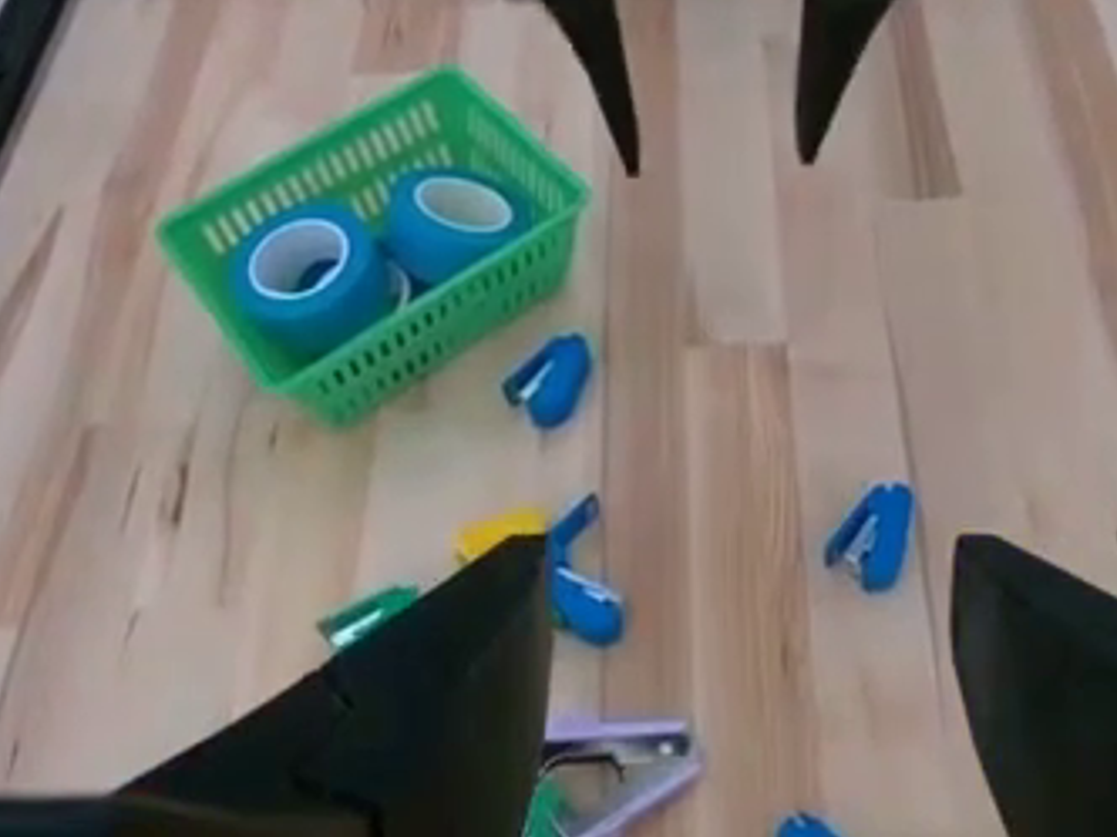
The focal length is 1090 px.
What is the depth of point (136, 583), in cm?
43.0
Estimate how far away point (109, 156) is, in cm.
56.2
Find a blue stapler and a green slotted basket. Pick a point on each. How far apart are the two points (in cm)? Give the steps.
Blue stapler: pixel (866, 546), depth ≈ 40.6 cm
Green slotted basket: pixel (432, 126), depth ≈ 50.6 cm
Offset in the image plane ≈ 25.7 cm
Depth offset = 50.6 − 40.6 = 10.0 cm
Total distance = √(offset in the image plane² + depth offset²) = √(25.7² + 10.0²) = 27.6 cm
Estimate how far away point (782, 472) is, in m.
0.439
